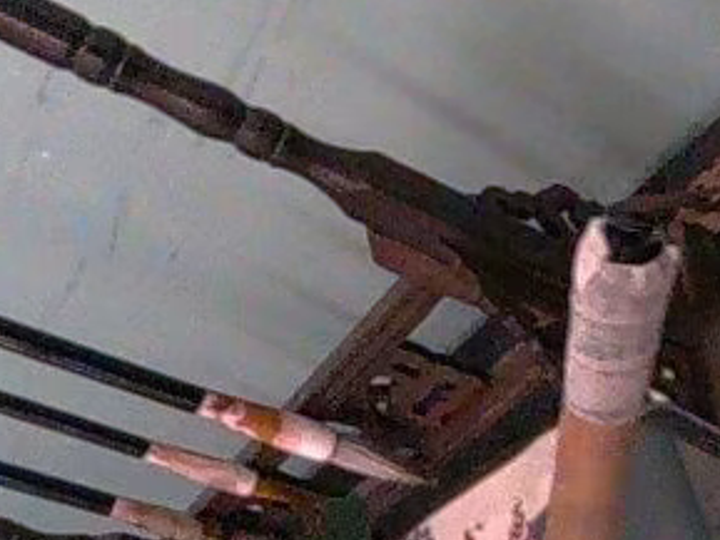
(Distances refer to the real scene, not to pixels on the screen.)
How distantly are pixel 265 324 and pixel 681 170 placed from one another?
0.766 ft

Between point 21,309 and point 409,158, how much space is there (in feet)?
0.766

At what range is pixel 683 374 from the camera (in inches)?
10.86

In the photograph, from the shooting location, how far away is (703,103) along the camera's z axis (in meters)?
0.364

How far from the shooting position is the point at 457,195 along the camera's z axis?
0.870 ft

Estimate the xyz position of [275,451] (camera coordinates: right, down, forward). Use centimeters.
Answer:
(-2.8, 6.3, 35.3)

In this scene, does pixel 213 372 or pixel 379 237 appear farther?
pixel 213 372

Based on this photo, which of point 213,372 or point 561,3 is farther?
point 213,372

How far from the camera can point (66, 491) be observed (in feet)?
1.211

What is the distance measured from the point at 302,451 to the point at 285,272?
0.166 m

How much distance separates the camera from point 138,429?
602 mm

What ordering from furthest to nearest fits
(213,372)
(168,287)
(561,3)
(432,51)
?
(213,372), (168,287), (432,51), (561,3)

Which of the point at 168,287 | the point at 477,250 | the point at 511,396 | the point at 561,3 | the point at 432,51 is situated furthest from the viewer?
the point at 168,287

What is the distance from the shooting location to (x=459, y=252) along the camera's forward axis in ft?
0.845

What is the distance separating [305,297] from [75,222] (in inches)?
4.30

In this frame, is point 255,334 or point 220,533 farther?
point 255,334

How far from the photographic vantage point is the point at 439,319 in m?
0.471

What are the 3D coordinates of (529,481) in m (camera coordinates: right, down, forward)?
(0.066, 0.082, 0.380)

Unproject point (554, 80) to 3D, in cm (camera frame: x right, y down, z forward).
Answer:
(7.4, -7.2, 36.5)

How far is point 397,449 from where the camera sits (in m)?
0.343

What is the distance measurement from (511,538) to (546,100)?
170 mm

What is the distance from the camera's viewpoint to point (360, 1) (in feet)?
1.149

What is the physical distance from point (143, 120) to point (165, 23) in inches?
2.10
